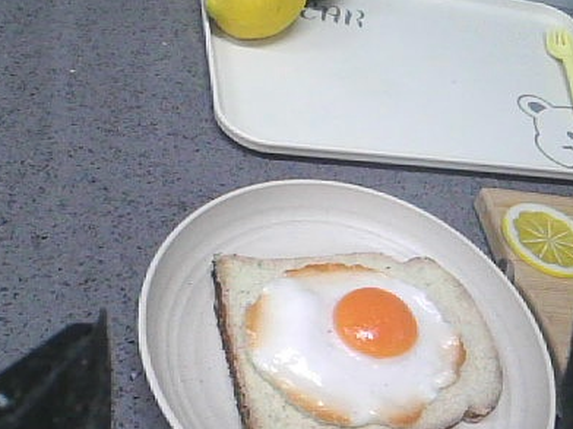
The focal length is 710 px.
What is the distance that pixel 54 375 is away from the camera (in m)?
0.087

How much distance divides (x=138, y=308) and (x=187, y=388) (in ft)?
0.171

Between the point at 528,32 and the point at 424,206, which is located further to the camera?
the point at 528,32

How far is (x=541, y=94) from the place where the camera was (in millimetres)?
598

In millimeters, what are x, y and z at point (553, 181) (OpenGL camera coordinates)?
(196, 24, -515)

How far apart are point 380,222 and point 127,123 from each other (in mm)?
164

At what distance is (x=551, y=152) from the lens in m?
0.538

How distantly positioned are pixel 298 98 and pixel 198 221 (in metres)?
0.176

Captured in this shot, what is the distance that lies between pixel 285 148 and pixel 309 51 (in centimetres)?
14.0

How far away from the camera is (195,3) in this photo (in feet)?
1.844

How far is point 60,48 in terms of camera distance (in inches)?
18.81

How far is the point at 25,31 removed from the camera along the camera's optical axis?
0.484 metres

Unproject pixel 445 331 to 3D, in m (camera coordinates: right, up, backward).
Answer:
(0.078, -0.058, -0.349)

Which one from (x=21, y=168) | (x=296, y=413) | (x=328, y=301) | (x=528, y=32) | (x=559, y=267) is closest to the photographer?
(x=296, y=413)

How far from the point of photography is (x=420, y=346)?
0.338 m

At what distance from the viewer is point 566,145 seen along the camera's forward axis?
54.9 cm

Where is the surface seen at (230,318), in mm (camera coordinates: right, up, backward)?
(-26, -48, -334)

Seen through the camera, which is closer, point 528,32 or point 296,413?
point 296,413

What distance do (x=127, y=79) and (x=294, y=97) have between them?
113 millimetres

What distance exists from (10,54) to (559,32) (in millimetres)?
493

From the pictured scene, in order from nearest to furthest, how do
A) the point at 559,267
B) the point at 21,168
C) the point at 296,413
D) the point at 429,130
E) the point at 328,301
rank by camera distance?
the point at 296,413, the point at 328,301, the point at 21,168, the point at 559,267, the point at 429,130

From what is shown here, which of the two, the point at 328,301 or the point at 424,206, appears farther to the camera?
the point at 424,206

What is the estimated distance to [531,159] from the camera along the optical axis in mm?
525
